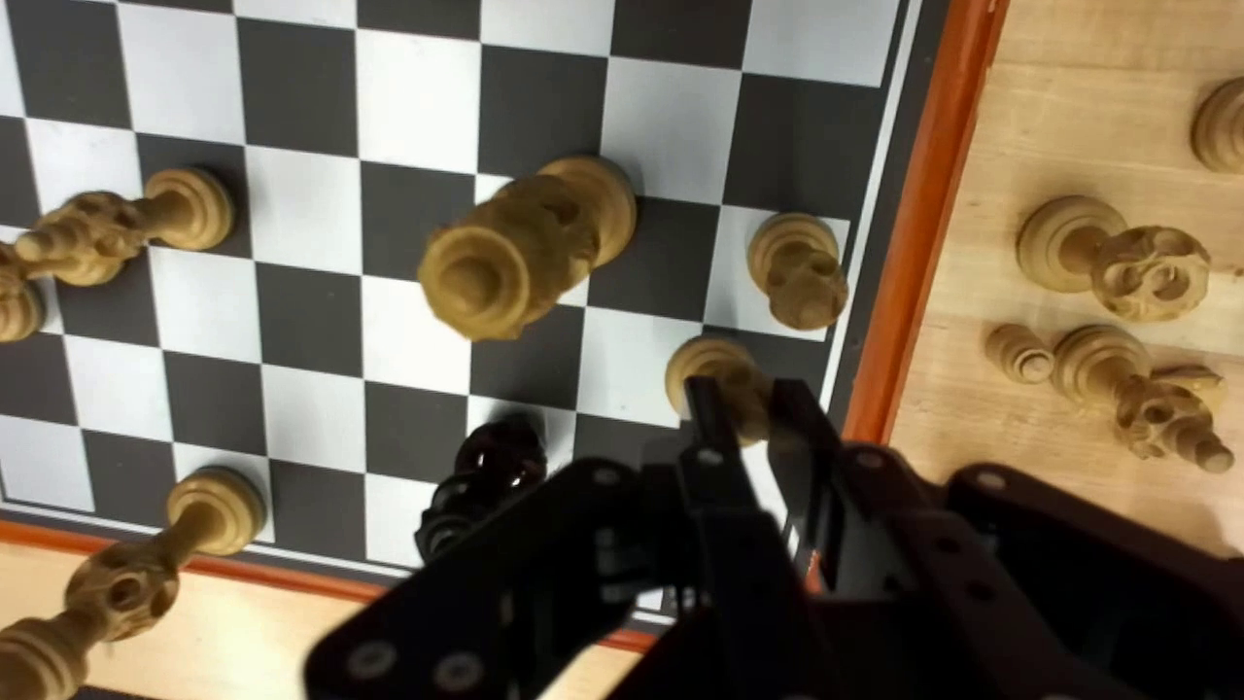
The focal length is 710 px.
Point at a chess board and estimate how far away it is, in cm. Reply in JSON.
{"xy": [260, 358], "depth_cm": 26.6}
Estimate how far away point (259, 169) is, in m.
0.24
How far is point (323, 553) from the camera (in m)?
0.29
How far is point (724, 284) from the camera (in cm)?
23.1
